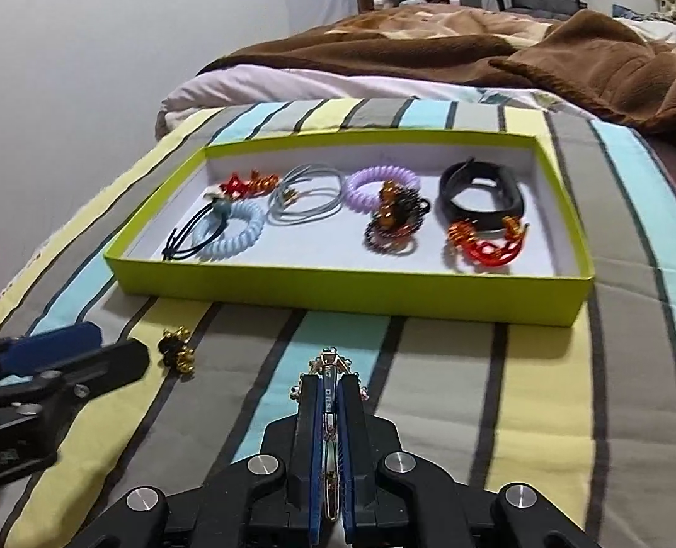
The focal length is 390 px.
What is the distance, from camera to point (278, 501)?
0.227ft

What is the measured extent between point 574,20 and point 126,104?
1.39 meters

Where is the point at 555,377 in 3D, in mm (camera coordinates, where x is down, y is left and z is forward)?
(46, -99, 152)

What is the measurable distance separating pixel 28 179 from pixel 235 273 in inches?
49.11

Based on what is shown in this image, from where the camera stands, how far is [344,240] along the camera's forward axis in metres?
0.24

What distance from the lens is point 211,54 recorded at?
4.590 ft

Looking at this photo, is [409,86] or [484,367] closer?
[484,367]

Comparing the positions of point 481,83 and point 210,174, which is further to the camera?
point 481,83

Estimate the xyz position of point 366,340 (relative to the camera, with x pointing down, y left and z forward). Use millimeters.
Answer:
(32, -14, 185)

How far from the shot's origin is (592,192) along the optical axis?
244mm

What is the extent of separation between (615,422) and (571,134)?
11.56 inches

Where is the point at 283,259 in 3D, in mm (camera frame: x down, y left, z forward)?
(-9, 33, 234)

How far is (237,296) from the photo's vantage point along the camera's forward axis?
0.686 feet

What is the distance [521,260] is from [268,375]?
0.498 ft

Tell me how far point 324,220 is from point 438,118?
0.614ft

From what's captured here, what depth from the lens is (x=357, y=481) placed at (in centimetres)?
7.2

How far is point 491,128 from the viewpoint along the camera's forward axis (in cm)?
32.9

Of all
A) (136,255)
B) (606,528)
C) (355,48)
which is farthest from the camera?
(355,48)

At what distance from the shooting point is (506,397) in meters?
0.15

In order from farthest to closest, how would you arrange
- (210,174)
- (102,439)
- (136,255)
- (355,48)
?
(355,48) → (210,174) → (136,255) → (102,439)

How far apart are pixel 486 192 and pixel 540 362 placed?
0.14 metres

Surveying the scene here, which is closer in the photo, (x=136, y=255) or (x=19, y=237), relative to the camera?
(x=136, y=255)

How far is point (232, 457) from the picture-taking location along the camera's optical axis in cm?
14.8
